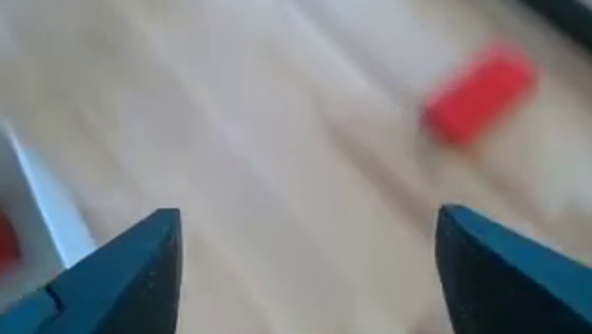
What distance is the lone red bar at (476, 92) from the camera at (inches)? The camera is separated from the lone red bar at (476, 92) by 13 in.
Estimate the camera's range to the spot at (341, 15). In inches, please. In this image, the depth of the spot at (341, 15) is roughly 15 in.
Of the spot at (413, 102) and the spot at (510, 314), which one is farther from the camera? In this photo, of the spot at (510, 314) and the spot at (413, 102), the more distant one is the spot at (413, 102).
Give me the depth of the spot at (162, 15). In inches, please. As far as I can tell, the spot at (162, 15) is 16 in from the camera.
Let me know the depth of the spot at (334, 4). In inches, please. Seen from the camera, the spot at (334, 4) lies at a depth of 15 in.
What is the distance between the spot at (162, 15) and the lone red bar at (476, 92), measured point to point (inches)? The vector from the spot at (162, 15) to the lone red bar at (476, 92) has a length of 8 in.
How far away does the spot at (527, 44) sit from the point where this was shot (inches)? From the lens, the spot at (527, 44) is about 14 in away.
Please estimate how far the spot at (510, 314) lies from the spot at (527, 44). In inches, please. The estimated distance from the spot at (527, 44) to the spot at (510, 314) is 12 in.
